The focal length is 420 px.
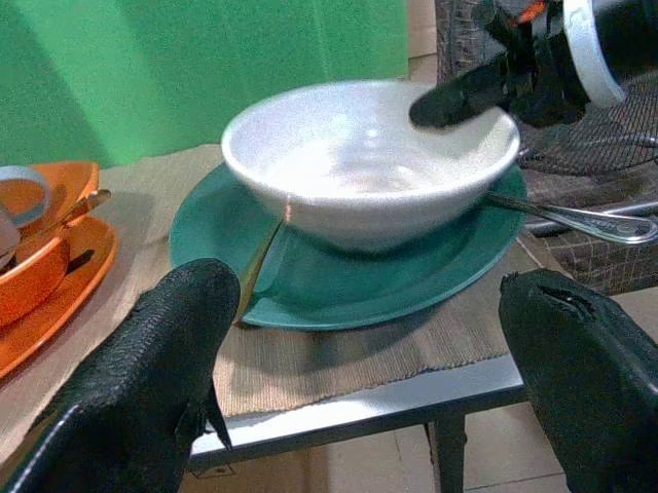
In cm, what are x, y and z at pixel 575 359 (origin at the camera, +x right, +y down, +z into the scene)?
(4.1, 1.9, 7.1)

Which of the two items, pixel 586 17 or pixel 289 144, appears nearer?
pixel 586 17

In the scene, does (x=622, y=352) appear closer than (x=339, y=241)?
Yes

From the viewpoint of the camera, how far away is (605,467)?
64 millimetres

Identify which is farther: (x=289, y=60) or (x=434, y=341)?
(x=289, y=60)

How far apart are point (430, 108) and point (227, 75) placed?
22.0 cm

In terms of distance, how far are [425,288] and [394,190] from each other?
0.322 ft

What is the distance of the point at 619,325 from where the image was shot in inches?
2.66

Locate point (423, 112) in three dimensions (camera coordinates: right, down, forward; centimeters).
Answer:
(5.7, -8.4, 26.0)

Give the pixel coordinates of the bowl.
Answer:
(369, 165)

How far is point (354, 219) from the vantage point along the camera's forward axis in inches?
7.78

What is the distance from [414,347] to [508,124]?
4.84 inches

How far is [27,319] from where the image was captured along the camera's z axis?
256mm

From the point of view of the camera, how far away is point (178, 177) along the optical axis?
0.384 m

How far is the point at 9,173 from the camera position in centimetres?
26.1

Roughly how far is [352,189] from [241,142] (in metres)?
0.081

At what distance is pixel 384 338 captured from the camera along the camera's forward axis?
0.669ft

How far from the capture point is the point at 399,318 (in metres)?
0.210
